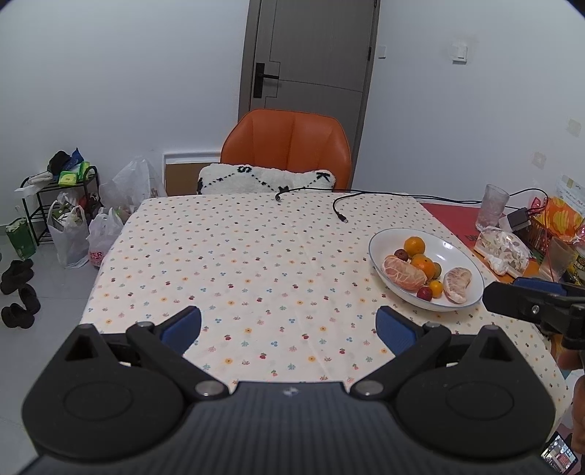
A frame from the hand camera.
Q1. The dotted cloth at (238, 263): less than 0.6 meters from camera?
A1. Yes

Q2. Depth comparison between the surface at (98, 226) and the orange chair at (289, 146): which is farther?
A2. The surface at (98, 226) is more distant.

Q3. The surface at (221, 180) is how far from the camera?
A3. Roughly 0.888 meters from the viewpoint.

Q4. Give the depth of the surface at (272, 275) relative to the camera.
A4. About 0.393 meters.

Q5. camera to the surface at (191, 186) distance pls
A5. About 1.649 meters from the camera.

Q6. Can you tell how far the surface at (415, 53) is from the camera?
A6. That's 1.140 meters.

